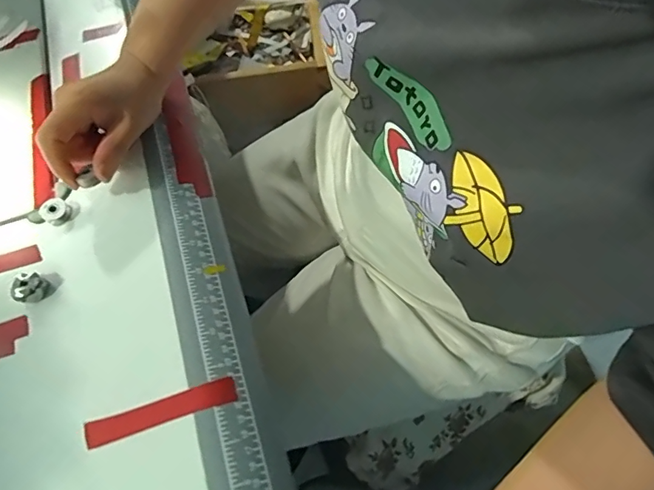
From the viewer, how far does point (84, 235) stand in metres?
0.38

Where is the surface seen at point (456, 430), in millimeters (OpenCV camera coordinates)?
(162, 232, 596)

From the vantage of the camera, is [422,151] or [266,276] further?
[266,276]

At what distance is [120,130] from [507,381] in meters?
0.42

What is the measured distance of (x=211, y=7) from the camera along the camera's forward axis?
0.42 meters

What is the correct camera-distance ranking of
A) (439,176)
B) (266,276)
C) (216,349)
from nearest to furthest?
1. (439,176)
2. (216,349)
3. (266,276)

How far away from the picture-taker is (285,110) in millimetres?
780

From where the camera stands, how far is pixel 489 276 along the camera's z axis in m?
0.27

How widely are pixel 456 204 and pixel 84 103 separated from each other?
0.29 meters

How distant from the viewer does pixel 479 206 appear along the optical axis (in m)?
0.24

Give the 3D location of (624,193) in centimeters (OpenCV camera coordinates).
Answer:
(12.0, -2.1, 19.3)

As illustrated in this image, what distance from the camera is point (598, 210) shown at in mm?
200

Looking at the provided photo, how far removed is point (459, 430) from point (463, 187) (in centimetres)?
44.4

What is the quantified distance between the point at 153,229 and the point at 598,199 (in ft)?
1.02

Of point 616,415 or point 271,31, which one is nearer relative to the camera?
point 616,415

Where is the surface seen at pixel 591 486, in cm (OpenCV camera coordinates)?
(15.6, 14.3, 28.2)

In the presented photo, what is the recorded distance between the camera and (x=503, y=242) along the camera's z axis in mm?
243

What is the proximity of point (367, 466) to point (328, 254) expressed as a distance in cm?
25.7

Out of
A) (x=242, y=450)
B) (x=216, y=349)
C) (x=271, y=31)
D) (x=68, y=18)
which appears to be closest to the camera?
(x=242, y=450)

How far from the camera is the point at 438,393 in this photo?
48.7 cm

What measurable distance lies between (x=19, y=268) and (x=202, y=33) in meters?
0.25

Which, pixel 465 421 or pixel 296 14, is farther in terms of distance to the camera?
pixel 296 14

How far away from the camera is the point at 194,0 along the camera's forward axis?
40.9cm
